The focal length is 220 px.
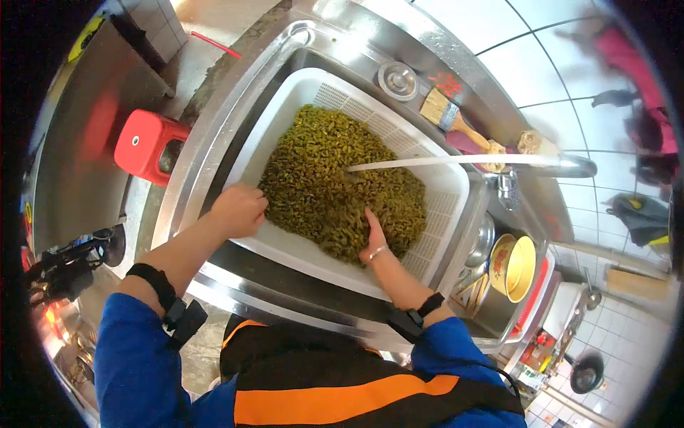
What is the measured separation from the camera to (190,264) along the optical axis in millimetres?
217

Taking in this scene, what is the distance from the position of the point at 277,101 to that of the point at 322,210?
25.6cm

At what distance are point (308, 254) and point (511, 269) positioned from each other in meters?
0.801

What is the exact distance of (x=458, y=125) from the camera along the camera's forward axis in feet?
1.261

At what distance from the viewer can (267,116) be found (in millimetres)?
325

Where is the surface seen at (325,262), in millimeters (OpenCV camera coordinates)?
(-60, 79, 455)

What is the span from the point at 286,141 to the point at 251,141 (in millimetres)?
117

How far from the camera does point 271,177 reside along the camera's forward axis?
1.437ft

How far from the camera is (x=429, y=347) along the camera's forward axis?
0.919 feet

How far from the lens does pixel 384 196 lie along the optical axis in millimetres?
493

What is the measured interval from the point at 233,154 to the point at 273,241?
7.61 inches

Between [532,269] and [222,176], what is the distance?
3.479 feet

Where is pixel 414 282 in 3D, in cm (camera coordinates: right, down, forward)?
(11.6, 10.9, 39.4)

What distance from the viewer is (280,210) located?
0.448 meters

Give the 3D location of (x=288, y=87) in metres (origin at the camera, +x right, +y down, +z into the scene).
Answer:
(-0.119, -0.249, 0.327)

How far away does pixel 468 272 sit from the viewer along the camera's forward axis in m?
0.760

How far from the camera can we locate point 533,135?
1.012ft

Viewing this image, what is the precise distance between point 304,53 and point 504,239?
0.886m
